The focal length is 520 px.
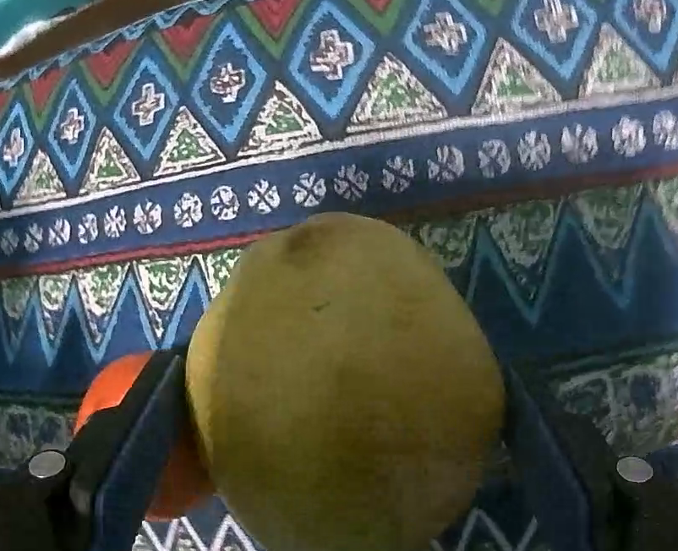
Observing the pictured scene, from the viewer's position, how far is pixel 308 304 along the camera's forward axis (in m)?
0.091

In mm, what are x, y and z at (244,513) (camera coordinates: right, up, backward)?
(-20, -51, -102)

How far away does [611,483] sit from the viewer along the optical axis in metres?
0.072

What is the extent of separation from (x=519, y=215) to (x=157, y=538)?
0.502ft

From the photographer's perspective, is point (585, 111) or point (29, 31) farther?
point (29, 31)

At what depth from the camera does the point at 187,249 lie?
0.167 metres

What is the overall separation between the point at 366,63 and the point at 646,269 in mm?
105

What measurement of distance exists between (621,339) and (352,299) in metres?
0.089

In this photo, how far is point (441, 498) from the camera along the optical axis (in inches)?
3.72

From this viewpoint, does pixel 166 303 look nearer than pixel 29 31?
Yes

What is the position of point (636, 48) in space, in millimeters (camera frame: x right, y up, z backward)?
(94, 70, -134)

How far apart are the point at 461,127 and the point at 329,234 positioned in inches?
2.84

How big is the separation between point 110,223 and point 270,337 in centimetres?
11.2

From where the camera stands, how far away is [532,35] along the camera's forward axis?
0.466 feet

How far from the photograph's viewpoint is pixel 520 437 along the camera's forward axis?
0.317ft

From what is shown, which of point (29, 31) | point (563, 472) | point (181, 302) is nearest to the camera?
point (563, 472)

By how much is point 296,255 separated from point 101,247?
111 mm

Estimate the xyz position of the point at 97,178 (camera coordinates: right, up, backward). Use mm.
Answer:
(-90, 35, -178)

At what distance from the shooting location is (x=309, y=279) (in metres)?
0.093

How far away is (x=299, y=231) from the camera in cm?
10.0

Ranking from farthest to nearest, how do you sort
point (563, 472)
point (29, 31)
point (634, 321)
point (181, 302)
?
point (29, 31) → point (181, 302) → point (634, 321) → point (563, 472)

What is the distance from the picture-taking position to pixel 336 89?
0.509 ft
